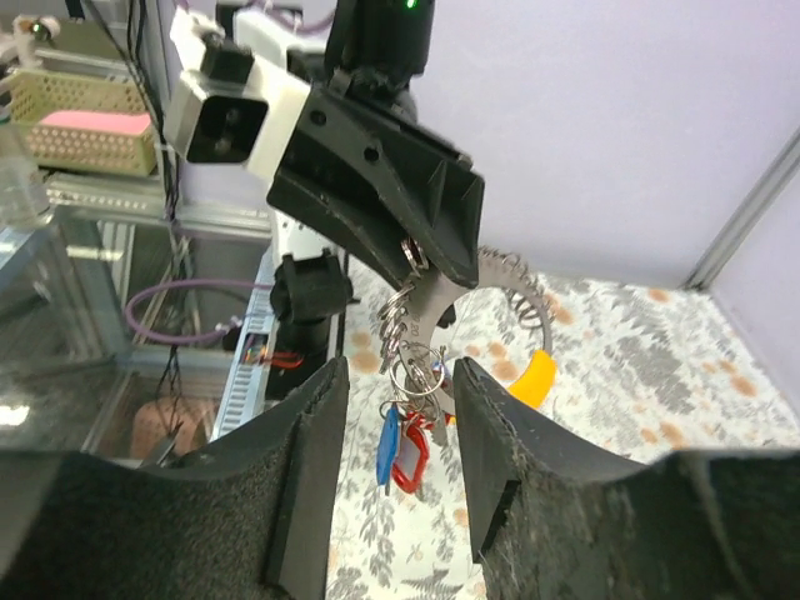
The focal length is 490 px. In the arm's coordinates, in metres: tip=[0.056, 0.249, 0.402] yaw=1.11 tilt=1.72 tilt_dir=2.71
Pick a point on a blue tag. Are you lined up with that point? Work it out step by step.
Blue tag: pixel (390, 434)
Going straight down, the gripper lands: below the image
Offset right in the image ~ 0.007 m
Offset up in the image ~ 0.027 m
Image right, in the arm's axes = (cos(yaw), sin(yaw)) = (cos(1.11), sin(1.11)) = (0.445, 0.896)
Image up, in the arm's axes = (-sin(yaw), cos(yaw)) = (-0.896, 0.445)
Move = offset right * image right + offset up * image up = 0.007 * (0.445, 0.896) + 0.027 * (-0.896, 0.445) = (-0.021, 0.018) m
New position = tip + move = (0.056, 0.249) + (-0.021, 0.018) = (0.035, 0.267) m
Length of the move = sqrt((-0.021)**2 + 0.018**2) = 0.028 m
Lined up (within 0.02 m)? 0.028 >= 0.02, so no
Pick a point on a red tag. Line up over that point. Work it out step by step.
Red tag: pixel (413, 456)
Going straight down, the gripper lands: below the image
Offset right in the image ~ 0.018 m
Offset up in the image ~ 0.021 m
Image right, in the arm's axes = (cos(yaw), sin(yaw)) = (cos(1.11), sin(1.11)) = (0.445, 0.896)
Image up, in the arm's axes = (-sin(yaw), cos(yaw)) = (-0.896, 0.445)
Move = offset right * image right + offset up * image up = 0.018 * (0.445, 0.896) + 0.021 * (-0.896, 0.445) = (-0.011, 0.025) m
New position = tip + move = (0.056, 0.249) + (-0.011, 0.025) = (0.045, 0.274) m
Length of the move = sqrt((-0.011)**2 + 0.025**2) = 0.027 m
Lined up already (within 0.02 m)? 0.027 >= 0.02, so no
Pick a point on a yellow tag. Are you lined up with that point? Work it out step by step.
Yellow tag: pixel (531, 388)
Going straight down, the gripper lands: below the image
Offset right in the image ~ 0.078 m
Offset up in the image ~ 0.061 m
Image right, in the arm's axes = (cos(yaw), sin(yaw)) = (cos(1.11), sin(1.11)) = (0.445, 0.896)
Image up, in the arm's axes = (-sin(yaw), cos(yaw)) = (-0.896, 0.445)
Move = offset right * image right + offset up * image up = 0.078 * (0.445, 0.896) + 0.061 * (-0.896, 0.445) = (-0.020, 0.097) m
New position = tip + move = (0.056, 0.249) + (-0.020, 0.097) = (0.036, 0.346) m
Length of the move = sqrt((-0.020)**2 + 0.097**2) = 0.099 m
Lined up (within 0.02 m)? 0.099 >= 0.02, so no
